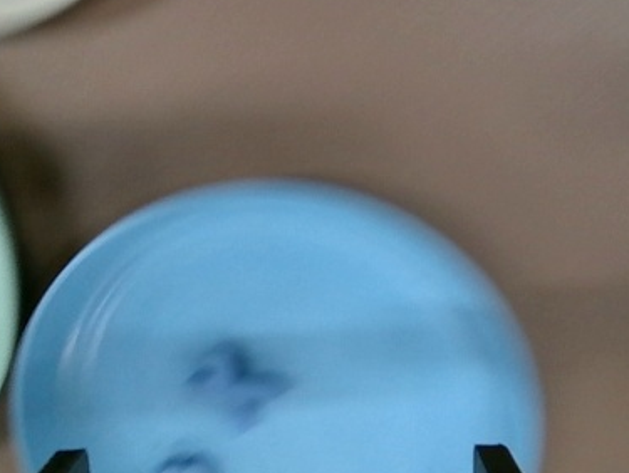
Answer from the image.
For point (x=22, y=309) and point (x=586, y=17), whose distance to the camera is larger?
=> point (x=22, y=309)
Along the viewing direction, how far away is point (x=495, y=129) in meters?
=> 0.235
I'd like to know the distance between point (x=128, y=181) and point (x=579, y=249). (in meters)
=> 0.175
